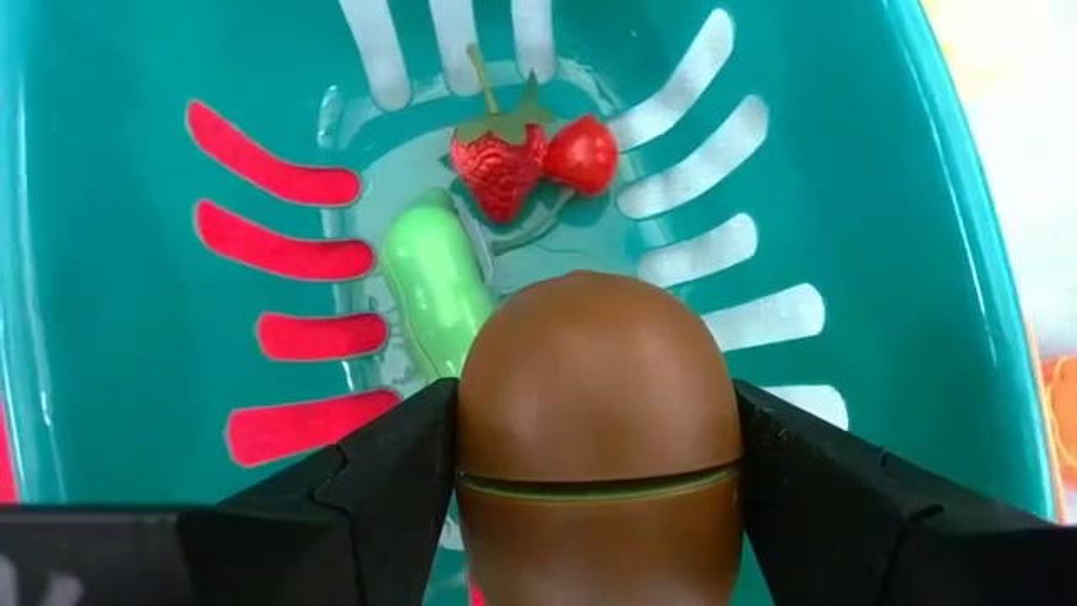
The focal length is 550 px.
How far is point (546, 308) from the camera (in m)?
0.090
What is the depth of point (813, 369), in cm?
14.3
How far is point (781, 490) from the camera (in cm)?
8.0
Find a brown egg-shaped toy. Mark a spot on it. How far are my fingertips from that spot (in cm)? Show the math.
Where the fingertips would meet: at (594, 404), depth ≈ 11.0 cm
Brown egg-shaped toy: at (599, 430), depth ≈ 7.9 cm
Forward = object depth − fingertip depth = 7.9 − 11.0 = -3.1 cm
Right of the fingertips ≈ -0.2 cm
Down from the fingertips ≈ -0.2 cm
Straight-line distance = √(forward² + right² + down²) = √((-3.1)² + (-0.2)² + (-0.2)²) = 3.1 cm
